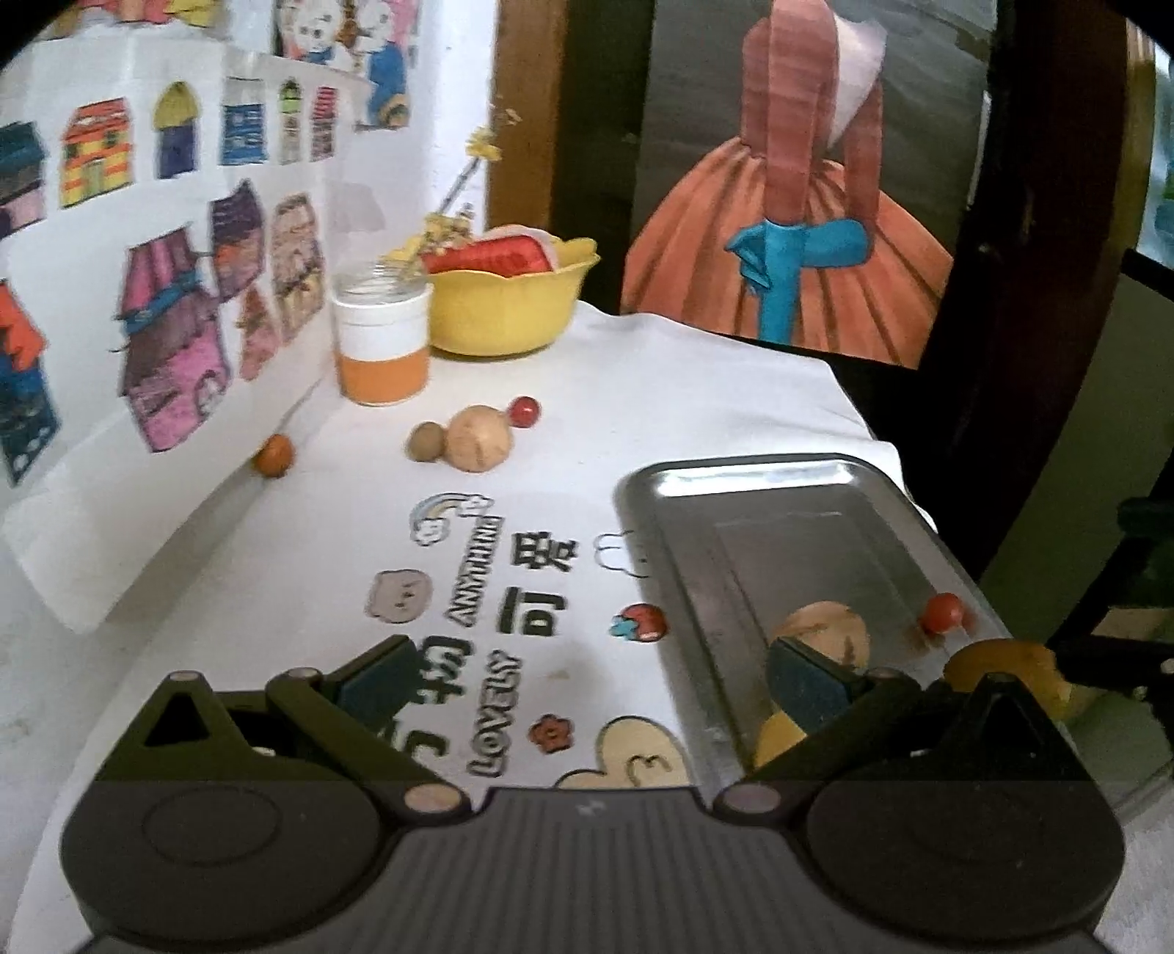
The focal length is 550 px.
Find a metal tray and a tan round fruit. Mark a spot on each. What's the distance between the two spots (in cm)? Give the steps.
Metal tray: at (748, 541), depth ≈ 32.6 cm
Tan round fruit: at (478, 439), depth ≈ 34.4 cm
Gap across the image ≈ 18.1 cm
Depth gap = 34.4 − 32.6 = 1.8 cm
Total distance = √(gap across the image² + depth gap²) = √(18.1² + 1.8²) = 18.2 cm
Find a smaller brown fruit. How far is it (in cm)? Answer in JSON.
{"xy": [425, 445], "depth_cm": 35.6}
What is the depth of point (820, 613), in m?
0.233
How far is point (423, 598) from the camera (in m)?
0.270
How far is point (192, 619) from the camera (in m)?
0.229
